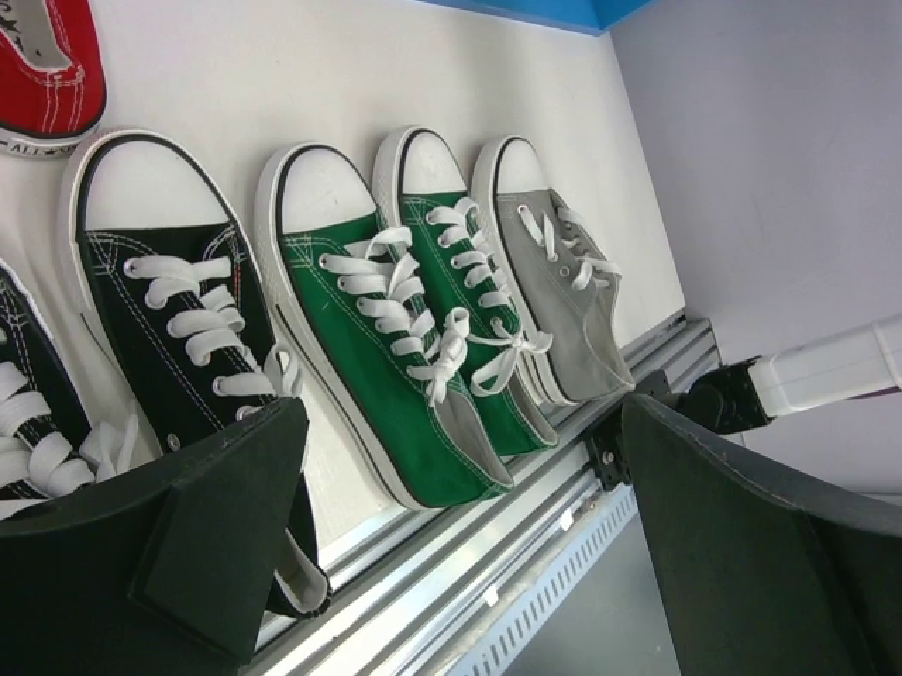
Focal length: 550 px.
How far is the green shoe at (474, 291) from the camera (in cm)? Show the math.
True size ≈ 25.0 cm
Edges: (399, 132), (549, 447)
Size in pixels = √((549 - 399)² + (447 - 132)²) = 349 px
Depth = focal length × true size / size in pixels = 550 × 25.0 / 349 = 39.4 cm
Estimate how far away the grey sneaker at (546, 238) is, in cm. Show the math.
True size ≈ 24.3 cm
Edges: (517, 137), (592, 398)
Size in pixels = √((592 - 517)² + (398 - 137)²) = 272 px
Depth = focal length × true size / size in pixels = 550 × 24.3 / 272 = 49.1 cm
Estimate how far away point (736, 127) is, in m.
0.741
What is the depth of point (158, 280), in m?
0.246
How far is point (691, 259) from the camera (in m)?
0.831
